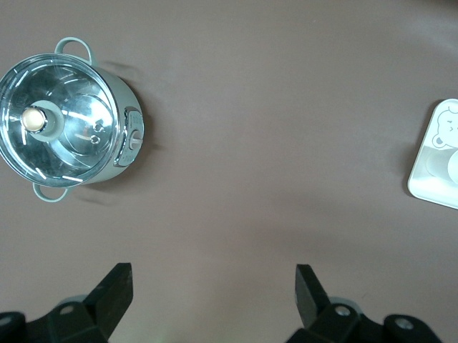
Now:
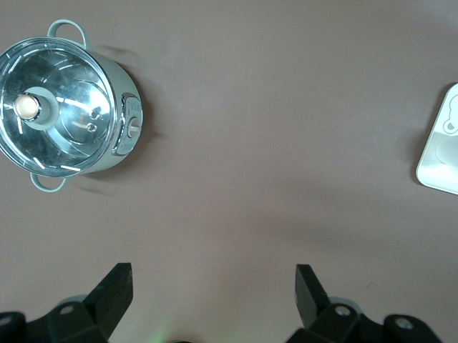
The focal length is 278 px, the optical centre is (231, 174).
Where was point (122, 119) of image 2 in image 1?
[125, 132]
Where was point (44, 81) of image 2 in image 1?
[49, 94]
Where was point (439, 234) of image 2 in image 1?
[431, 245]
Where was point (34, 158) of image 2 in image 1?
[37, 169]
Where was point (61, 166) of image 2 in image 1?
[63, 176]
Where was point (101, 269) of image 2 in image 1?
[99, 280]
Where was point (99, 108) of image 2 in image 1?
[101, 121]
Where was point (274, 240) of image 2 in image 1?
[271, 251]
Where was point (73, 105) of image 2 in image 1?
[77, 118]
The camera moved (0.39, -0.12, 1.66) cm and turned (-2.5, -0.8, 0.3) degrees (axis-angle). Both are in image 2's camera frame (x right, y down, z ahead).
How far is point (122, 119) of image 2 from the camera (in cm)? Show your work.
Match in image 1: (125, 132)
Lens distortion: small
Without the rotation = (125, 132) rotated by (2.5, 0.8, -0.3) degrees = (128, 120)
Shift in x = 128 - 122 = 6 px, too small to triangulate
Depth by eye ≈ 50.0 cm
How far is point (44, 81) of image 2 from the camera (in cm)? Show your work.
Match in image 1: (49, 94)
Lens distortion: small
Without the rotation = (49, 94) rotated by (2.5, 0.8, -0.3) degrees = (52, 82)
Shift in x = 52 - 44 = 8 px, too small to triangulate
Depth by eye ≈ 52.9 cm
